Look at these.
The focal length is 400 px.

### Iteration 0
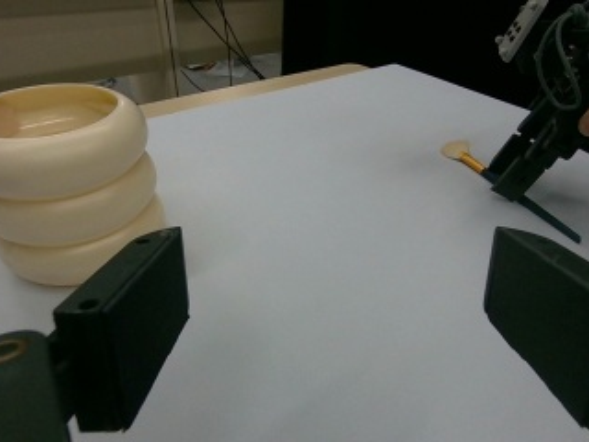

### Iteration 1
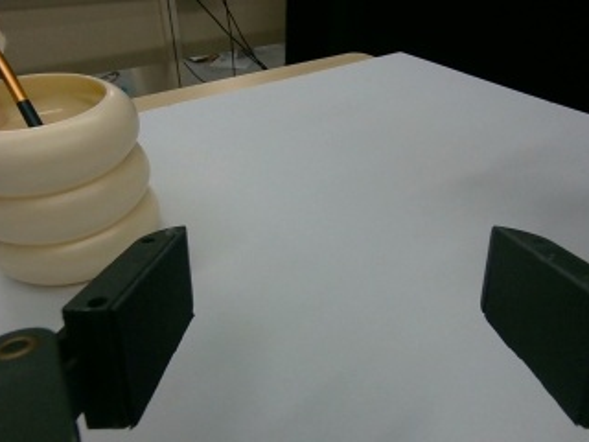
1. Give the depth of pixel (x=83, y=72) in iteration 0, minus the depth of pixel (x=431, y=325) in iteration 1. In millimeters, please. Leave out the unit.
1235
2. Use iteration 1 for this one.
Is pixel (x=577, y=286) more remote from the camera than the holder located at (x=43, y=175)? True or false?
false
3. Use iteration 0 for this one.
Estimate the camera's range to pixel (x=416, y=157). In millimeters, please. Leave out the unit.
407
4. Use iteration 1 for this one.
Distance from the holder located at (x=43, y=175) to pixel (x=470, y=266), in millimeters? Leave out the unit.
252
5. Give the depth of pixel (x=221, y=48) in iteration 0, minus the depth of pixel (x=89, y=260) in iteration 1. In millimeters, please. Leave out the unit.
1439
